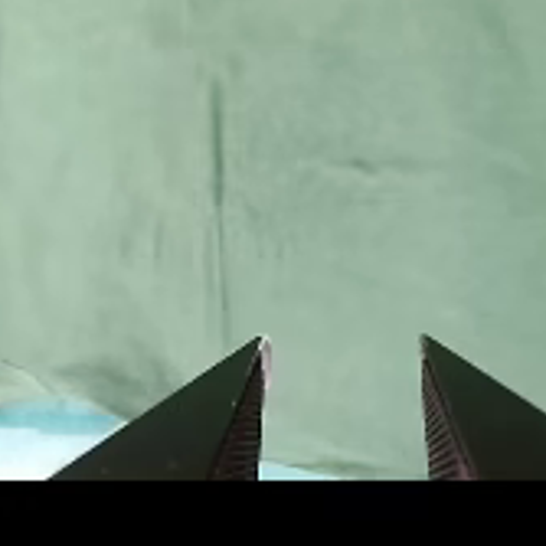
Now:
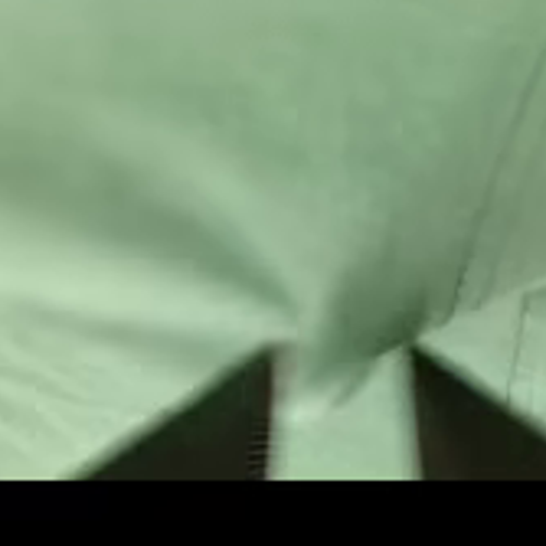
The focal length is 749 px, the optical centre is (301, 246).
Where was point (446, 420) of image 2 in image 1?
on the gripper
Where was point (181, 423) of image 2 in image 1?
on the gripper
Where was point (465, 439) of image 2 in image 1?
on the gripper
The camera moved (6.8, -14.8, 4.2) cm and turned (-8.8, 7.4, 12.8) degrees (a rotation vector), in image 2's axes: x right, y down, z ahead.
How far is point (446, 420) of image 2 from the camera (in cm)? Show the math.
Same point in image 1: it moves with the camera, so can't triangulate
Depth by eye: about 12.2 cm
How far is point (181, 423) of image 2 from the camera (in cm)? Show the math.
Same point in image 1: it moves with the camera, so can't triangulate
Depth by eye: about 12.2 cm
